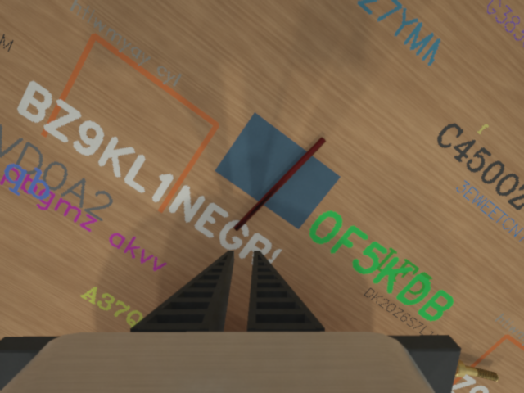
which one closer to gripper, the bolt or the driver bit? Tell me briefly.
That's the driver bit.

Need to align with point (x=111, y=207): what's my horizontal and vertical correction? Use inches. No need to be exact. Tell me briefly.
The move is 3 inches left and 1 inch up.

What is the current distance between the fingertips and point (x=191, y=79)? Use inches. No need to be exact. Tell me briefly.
My estimate: 4 inches.

